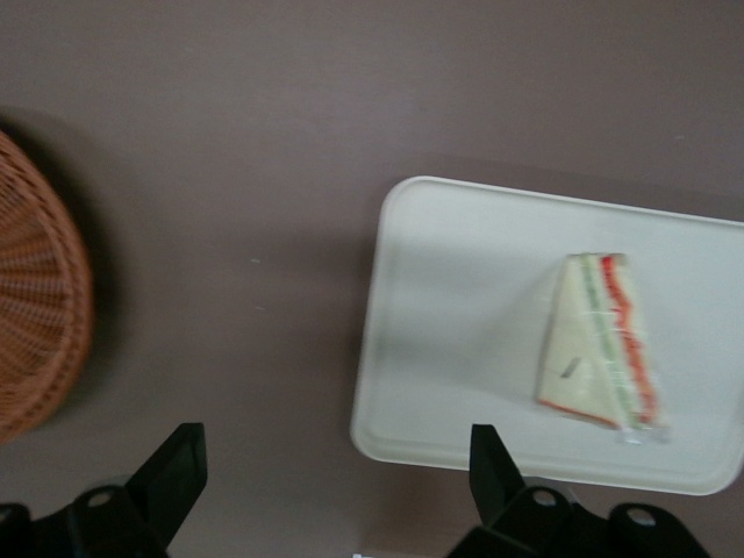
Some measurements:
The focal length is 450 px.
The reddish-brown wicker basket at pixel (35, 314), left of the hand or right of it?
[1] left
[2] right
1
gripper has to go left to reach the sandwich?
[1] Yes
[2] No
2
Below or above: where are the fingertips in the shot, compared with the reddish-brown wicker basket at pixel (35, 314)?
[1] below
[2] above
1
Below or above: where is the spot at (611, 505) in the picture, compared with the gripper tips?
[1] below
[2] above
1
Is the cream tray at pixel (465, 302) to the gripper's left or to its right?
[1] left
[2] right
2
